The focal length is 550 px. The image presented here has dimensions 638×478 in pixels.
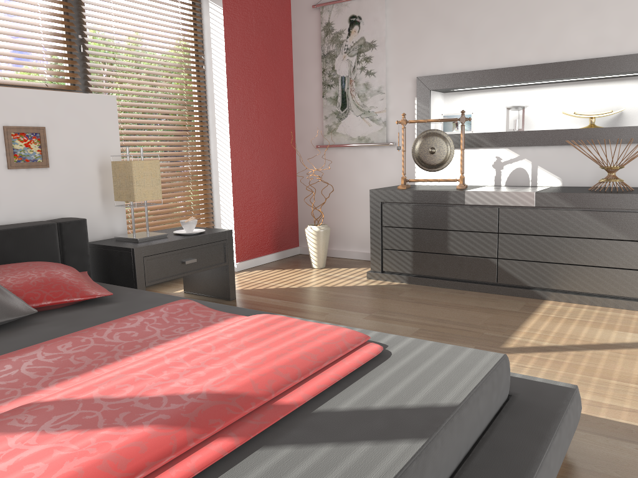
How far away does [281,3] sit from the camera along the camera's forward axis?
4.35 metres

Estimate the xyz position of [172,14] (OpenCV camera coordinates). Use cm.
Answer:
(-100, -153, 377)

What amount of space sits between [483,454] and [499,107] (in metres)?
3.16

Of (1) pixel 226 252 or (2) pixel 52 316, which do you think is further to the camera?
(1) pixel 226 252

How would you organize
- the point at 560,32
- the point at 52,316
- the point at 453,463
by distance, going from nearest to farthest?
the point at 453,463
the point at 52,316
the point at 560,32

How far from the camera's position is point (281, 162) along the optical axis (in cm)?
449

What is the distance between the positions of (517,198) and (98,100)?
2.37 metres

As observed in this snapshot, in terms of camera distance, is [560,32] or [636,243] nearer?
[636,243]

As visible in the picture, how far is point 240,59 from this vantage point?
4005 millimetres

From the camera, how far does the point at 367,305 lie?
3.11m

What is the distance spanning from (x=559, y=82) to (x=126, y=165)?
9.10ft

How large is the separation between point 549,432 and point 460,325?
1.41 meters

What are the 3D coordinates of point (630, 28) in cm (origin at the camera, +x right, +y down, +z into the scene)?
(180, -122, 319)

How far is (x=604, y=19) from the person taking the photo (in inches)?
128

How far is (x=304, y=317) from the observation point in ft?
9.59

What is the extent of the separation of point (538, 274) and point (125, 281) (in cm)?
224

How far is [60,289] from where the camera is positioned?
2.05 m

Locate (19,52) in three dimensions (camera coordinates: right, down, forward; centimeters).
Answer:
(-159, -99, 294)

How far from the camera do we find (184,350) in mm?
1435

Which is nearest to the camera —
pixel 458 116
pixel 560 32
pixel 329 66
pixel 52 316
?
pixel 52 316

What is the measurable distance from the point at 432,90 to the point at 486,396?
9.80 feet

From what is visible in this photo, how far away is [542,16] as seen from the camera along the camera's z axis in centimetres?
344

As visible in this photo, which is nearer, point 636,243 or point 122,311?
point 122,311
